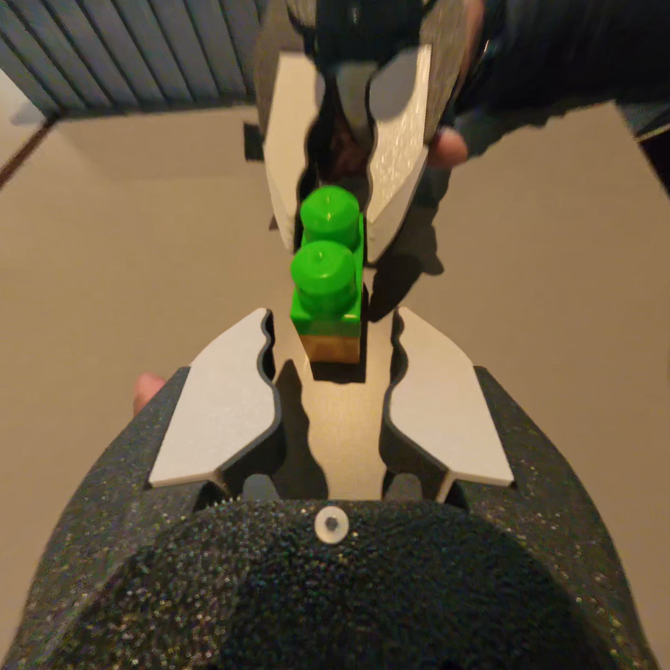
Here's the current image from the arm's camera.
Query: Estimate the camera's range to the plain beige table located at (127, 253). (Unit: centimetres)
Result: 23cm
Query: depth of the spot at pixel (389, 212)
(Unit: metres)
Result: 0.13m
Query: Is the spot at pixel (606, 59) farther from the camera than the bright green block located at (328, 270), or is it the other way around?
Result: The spot at pixel (606, 59)
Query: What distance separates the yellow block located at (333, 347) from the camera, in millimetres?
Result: 150mm
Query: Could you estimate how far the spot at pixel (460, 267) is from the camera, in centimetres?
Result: 20cm
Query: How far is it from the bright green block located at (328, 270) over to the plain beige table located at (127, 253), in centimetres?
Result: 21cm
